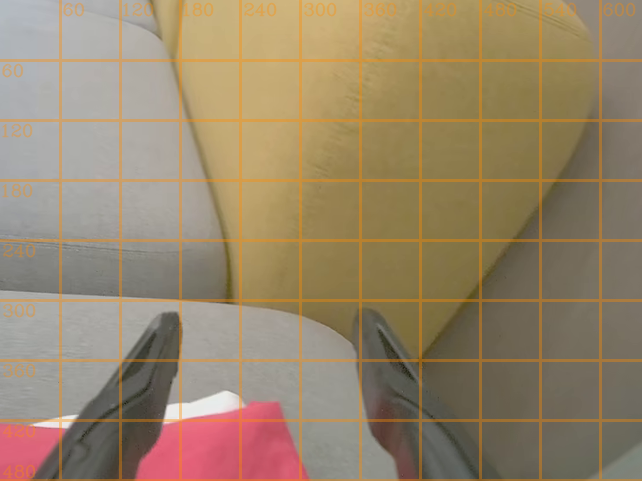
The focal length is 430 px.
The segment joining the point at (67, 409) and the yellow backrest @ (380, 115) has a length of 33.8 centimeters.
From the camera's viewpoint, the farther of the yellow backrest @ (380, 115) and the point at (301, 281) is the point at (301, 281).
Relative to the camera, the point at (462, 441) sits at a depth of 7.0 centimeters.
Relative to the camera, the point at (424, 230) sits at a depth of 48.3 centimeters.
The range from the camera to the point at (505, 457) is 56.6 centimeters.
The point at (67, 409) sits 22.9 centimeters from the camera.
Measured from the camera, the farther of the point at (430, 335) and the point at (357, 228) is the point at (430, 335).
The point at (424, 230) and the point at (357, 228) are 7.9 centimeters apart.
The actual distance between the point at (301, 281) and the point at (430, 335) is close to 24.3 centimeters.
